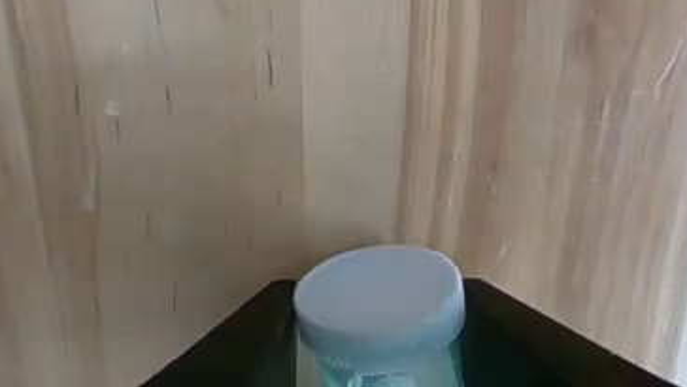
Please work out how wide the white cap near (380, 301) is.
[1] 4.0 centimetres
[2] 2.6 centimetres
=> [2] 2.6 centimetres
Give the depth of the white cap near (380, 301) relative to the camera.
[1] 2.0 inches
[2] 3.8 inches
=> [2] 3.8 inches
